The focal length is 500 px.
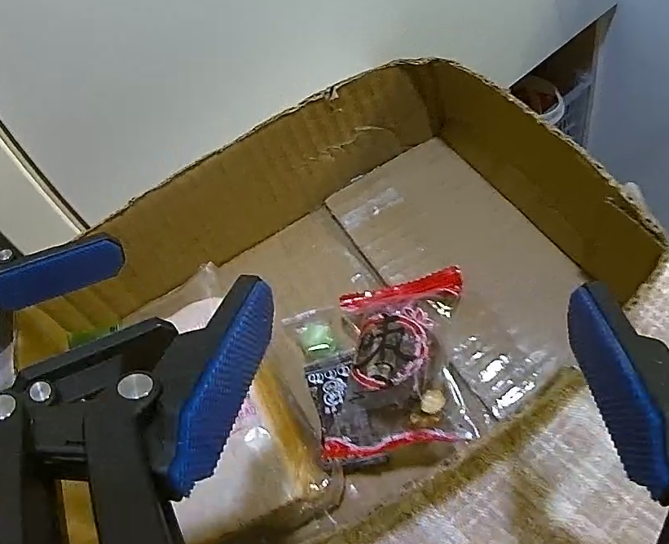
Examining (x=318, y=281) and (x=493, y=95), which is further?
(x=318, y=281)

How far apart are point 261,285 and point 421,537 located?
0.439 feet

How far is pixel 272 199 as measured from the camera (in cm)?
26.5

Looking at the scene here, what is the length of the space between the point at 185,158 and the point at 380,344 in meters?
0.190

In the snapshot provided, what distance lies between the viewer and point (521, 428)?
195 millimetres

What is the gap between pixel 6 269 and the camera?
15.7cm

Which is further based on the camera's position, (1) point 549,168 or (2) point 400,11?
(2) point 400,11

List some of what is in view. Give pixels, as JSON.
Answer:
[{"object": "red-edged clear packet", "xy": [398, 360]}]

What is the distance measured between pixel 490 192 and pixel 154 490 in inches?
9.04

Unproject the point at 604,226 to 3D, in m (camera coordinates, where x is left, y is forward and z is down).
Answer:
(-0.109, 0.184, -0.015)

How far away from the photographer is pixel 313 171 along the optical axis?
264 millimetres

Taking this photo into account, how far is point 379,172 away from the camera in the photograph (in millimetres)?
277

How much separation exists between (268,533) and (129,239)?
15.4 cm

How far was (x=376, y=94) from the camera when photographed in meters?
0.250

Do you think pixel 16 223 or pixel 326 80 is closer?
pixel 16 223

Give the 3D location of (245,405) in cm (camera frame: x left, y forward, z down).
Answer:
(3.5, 18.7, 5.2)

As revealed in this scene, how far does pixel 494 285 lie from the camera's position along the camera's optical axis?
227 mm

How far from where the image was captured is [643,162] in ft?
2.123
